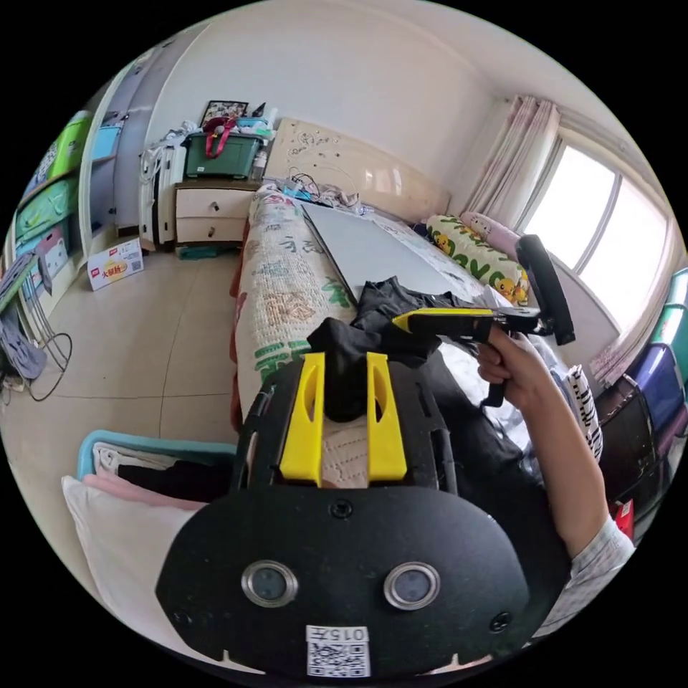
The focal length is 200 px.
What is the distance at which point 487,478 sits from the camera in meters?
0.183

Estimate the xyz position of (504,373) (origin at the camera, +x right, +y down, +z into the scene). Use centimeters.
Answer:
(18.6, 2.6, 19.4)

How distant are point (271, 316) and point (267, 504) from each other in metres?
0.293

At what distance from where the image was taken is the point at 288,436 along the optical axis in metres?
0.072

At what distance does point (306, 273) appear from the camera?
0.420 m

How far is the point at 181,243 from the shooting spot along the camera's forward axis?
1.070 meters

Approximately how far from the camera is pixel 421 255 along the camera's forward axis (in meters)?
1.013

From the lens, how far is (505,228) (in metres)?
1.283

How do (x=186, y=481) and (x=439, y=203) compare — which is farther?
(x=439, y=203)

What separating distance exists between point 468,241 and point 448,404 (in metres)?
1.807

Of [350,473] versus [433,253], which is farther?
[433,253]

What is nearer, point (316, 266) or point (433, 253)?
point (316, 266)

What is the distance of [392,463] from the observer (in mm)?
63

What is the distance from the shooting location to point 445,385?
0.274 m

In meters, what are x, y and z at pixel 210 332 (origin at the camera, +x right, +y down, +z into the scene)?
(-0.670, -0.089, 0.855)

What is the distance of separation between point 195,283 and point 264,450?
1429 mm

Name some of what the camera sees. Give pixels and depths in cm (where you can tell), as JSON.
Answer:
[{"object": "green box", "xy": [218, 154]}, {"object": "shirt", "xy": [387, 297], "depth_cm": 38.3}, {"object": "patterned quilt", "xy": [279, 301], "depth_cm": 33.2}, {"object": "nightstand", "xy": [204, 211], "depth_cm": 98.4}]

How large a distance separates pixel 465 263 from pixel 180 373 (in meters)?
2.009
